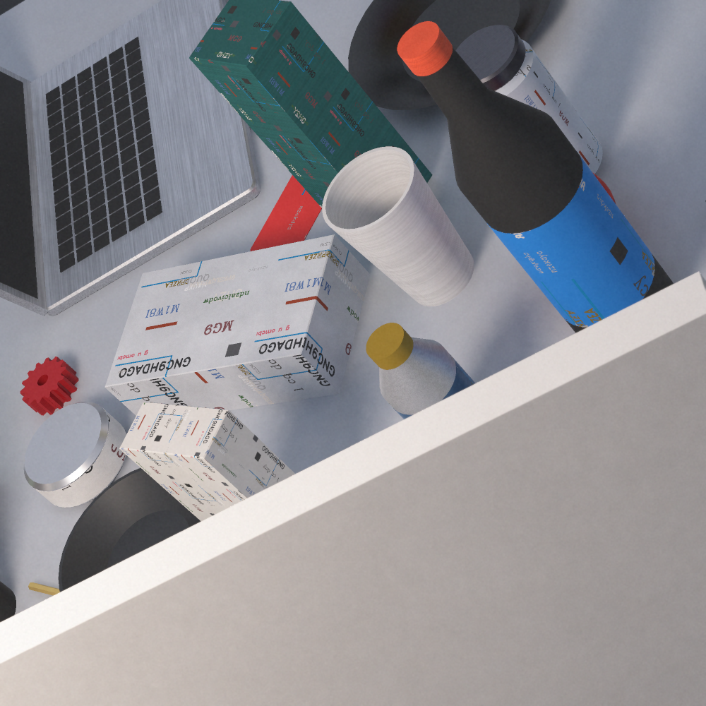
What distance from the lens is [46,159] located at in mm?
2022

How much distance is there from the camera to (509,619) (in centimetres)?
85.4

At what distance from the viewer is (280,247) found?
1.683 meters

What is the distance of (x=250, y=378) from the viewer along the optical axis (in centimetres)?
164.2

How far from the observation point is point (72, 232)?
6.330ft

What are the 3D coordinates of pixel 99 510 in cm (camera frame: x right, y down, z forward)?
(-19.9, 12.3, 167.6)

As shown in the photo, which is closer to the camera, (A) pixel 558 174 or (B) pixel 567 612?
(B) pixel 567 612

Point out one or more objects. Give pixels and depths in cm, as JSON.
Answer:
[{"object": "laptop", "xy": [115, 158], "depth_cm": 195.9}, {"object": "card", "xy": [289, 217], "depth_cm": 179.1}]

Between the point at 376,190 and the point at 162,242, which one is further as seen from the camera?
the point at 162,242

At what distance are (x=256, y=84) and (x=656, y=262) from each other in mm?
331

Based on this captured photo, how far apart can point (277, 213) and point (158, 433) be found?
38.2 cm

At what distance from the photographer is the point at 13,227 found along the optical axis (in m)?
1.931

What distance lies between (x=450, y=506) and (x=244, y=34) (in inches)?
33.54

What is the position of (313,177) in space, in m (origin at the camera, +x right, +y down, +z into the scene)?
(-0.031, -0.139, 1.688)

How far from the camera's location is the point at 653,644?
87.8 centimetres

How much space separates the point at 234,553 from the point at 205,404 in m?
0.890

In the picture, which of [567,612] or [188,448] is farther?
[188,448]

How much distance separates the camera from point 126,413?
176.0 cm
